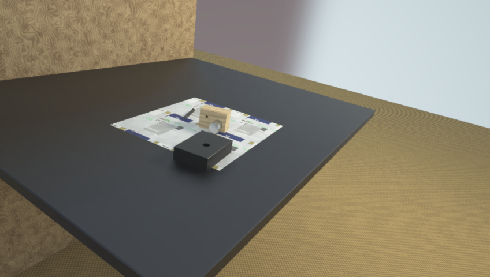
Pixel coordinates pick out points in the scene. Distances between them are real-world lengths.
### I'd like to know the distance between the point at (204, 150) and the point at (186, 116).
26.9 centimetres

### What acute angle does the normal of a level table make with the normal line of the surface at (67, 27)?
90°

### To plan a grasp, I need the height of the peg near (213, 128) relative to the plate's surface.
3.0 centimetres

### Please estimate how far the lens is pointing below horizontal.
24°

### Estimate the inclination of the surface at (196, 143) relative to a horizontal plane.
0°

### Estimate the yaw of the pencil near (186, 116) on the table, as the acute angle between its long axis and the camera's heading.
7°

